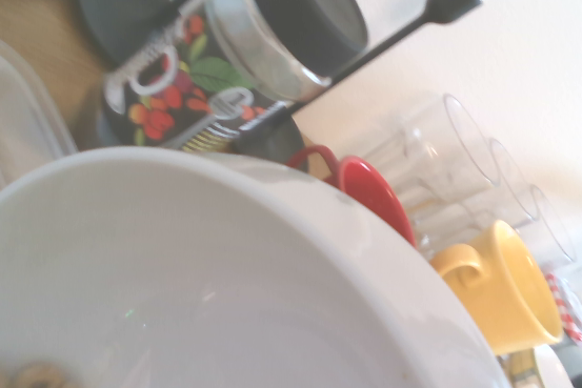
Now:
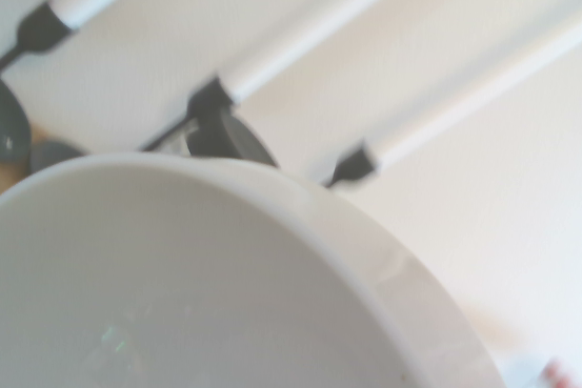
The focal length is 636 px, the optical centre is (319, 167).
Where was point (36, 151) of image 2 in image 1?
out of view
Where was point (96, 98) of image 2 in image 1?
out of view
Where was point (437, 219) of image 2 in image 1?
[539, 63]
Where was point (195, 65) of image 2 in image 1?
out of view
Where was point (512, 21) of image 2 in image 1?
out of view
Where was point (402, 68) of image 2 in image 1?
out of view
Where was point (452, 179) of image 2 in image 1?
[564, 16]
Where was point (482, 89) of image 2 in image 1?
out of view
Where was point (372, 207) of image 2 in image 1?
[463, 48]
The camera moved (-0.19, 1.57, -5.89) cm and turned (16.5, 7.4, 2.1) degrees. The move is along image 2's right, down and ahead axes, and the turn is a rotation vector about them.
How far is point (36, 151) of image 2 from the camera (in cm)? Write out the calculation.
In image 1: out of view, so can't triangulate
Depth ≈ 47.5 cm
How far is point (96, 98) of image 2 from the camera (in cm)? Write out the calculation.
In image 1: out of view, so can't triangulate
Depth ≈ 53.1 cm
